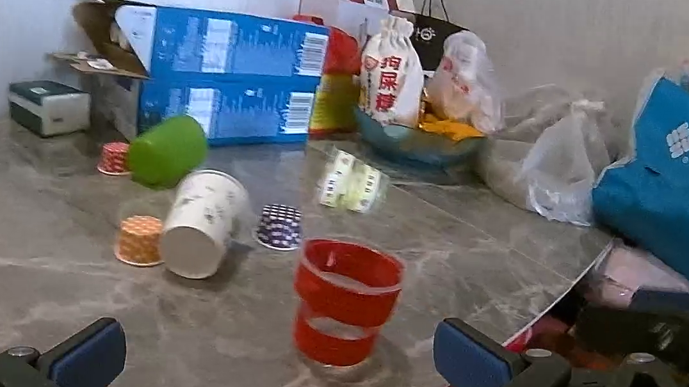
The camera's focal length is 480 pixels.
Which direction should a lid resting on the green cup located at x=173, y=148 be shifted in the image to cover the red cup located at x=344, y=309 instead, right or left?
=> Right
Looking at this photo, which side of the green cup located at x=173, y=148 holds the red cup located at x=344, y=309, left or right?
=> Right
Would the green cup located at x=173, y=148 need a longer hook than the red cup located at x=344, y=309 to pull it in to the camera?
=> Yes
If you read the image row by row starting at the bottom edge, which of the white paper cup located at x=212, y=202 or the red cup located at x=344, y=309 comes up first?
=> The red cup
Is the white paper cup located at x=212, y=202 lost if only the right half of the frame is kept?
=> Yes
